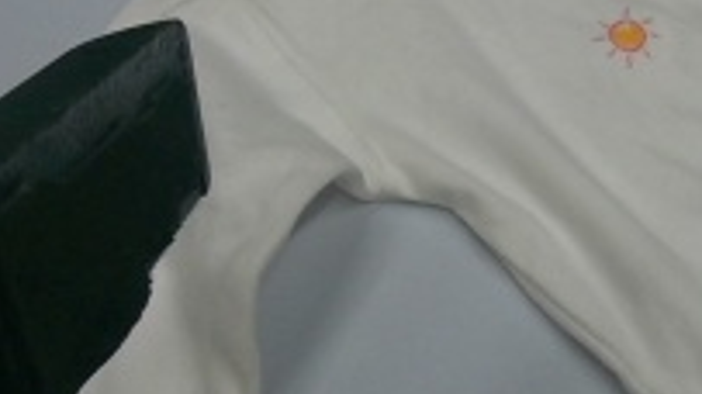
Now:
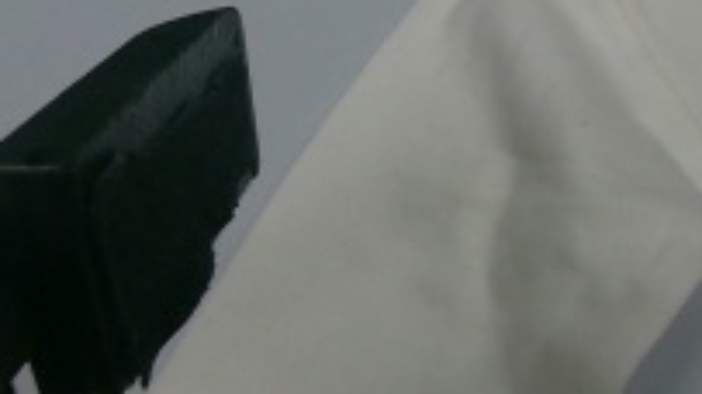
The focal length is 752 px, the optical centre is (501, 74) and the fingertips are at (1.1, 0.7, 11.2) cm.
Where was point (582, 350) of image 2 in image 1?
[227, 263]
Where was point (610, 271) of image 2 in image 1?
[243, 200]
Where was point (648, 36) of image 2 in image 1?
[289, 48]
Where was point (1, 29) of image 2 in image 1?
out of view
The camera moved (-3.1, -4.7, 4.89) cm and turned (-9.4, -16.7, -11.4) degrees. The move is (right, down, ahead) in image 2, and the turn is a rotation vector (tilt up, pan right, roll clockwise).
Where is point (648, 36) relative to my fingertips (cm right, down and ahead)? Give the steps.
Match in image 1: (289, 48)
Lens distortion: small
Without the rotation = (289, 48) rotated by (9.4, 16.7, 11.4) degrees = (532, -94)
Disparity in y = -94 − 36 = -130 px
Pixels from centre = -94 − 74 = -168 px
Depth = (focal length × move down − pixels from centre × move ahead) / disparity = (752 × (-4.7) − (-168) × 4.89) / (-130) = (-3534.4 − (-821.52)) / (-130) = -2712.88 / (-130) = 20.9 cm
Right of the camera = (x − centre x) × depth / focal length = (648 − 501) × 20.9 / 752 = 4.1 cm
Down from the camera = (y − centre y) × depth / focal length = (36 − 74) × 20.9 / 752 = -1.1 cm
Offset = (right, down, depth) − fingertips = (4.1, -1.1, 20.9) − (1.1, 0.7, 11.2) = (3.0, -1.8, 9.7) cm
Between the fingers? no
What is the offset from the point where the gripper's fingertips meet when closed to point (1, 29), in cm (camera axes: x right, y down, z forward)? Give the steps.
Match in image 1: out of view, so can't triangulate
Depth by eye ≈ 22.0 cm
Right of the camera ≈ -14.8 cm
Down from the camera ≈ -1.3 cm
Offset = (right, down, depth) − fingertips = (-14.8, -1.3, 22.0) − (1.1, 0.7, 11.2) = (-15.9, -2.0, 10.8) cm
Between the fingers? no
